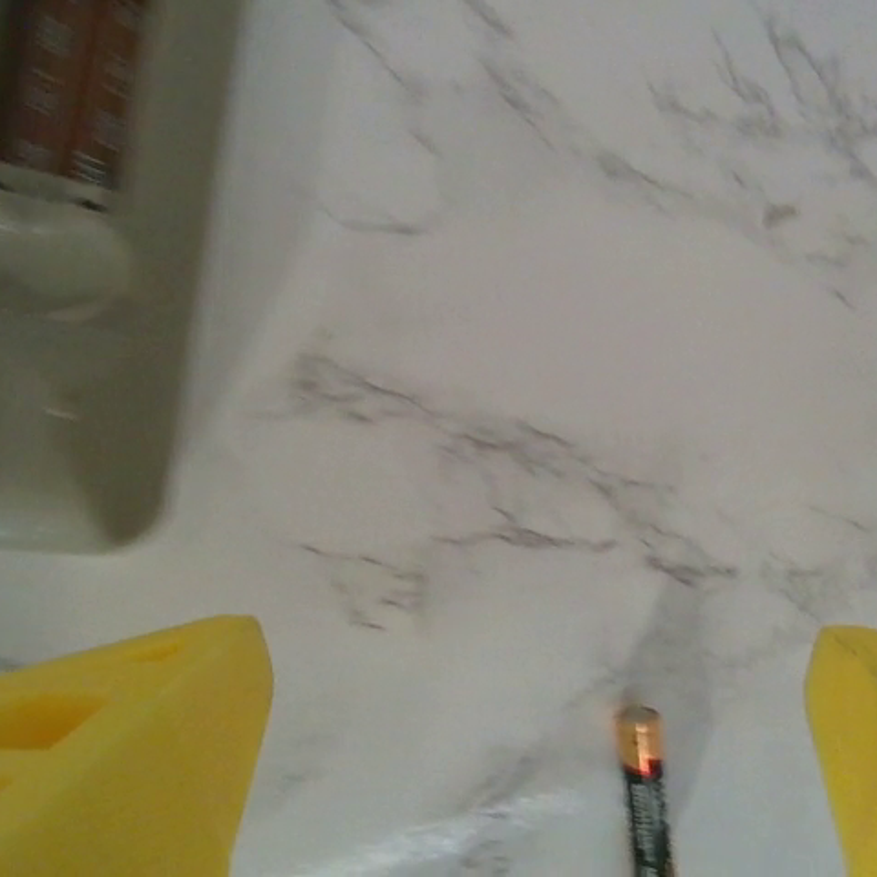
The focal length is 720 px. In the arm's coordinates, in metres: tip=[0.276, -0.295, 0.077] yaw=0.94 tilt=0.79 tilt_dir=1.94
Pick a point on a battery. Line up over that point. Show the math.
Battery: pixel (638, 722)
Going straight down, the gripper lands at: (394, 605)
Offset right in the image ≈ 0.059 m
Offset up in the image ≈ -0.029 m
Image right, in the arm's axes = (cos(yaw), sin(yaw)) = (cos(0.94), sin(0.94)) = (0.590, 0.808)
Image up, in the arm's axes = (-sin(yaw), cos(yaw)) = (-0.808, 0.590)
Move = offset right × image right + offset up × image up = 0.059 × (0.590, 0.808) + (-0.029) × (-0.808, 0.590) = (0.058, 0.031) m
Target = tip + move = (0.276, -0.295) + (0.058, 0.031) = (0.334, -0.264) m
Length of the move = √(0.058² + 0.031²) = 0.066 m
Lined up already (within 0.02 m)? 0.066 ≥ 0.02, so no
